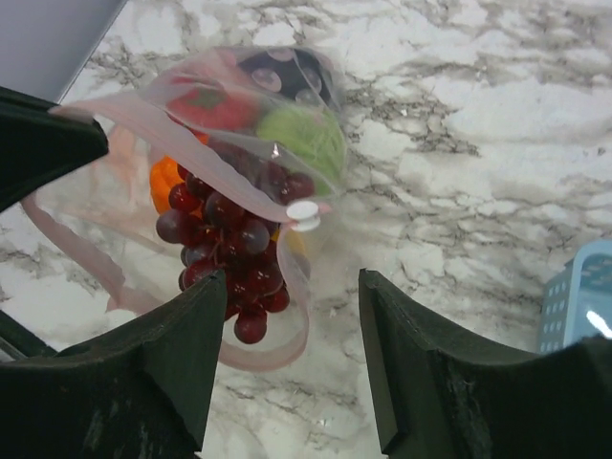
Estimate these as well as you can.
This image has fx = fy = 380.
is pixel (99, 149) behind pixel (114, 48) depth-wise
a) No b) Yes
a

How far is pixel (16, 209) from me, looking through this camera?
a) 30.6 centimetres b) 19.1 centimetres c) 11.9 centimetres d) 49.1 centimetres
d

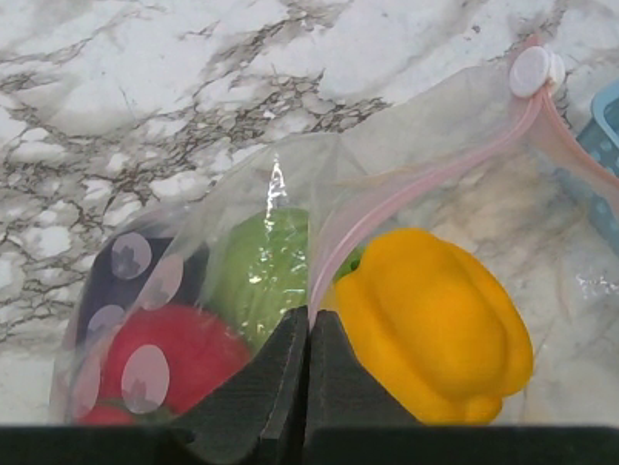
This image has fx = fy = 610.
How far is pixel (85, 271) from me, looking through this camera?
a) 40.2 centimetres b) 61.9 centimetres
a

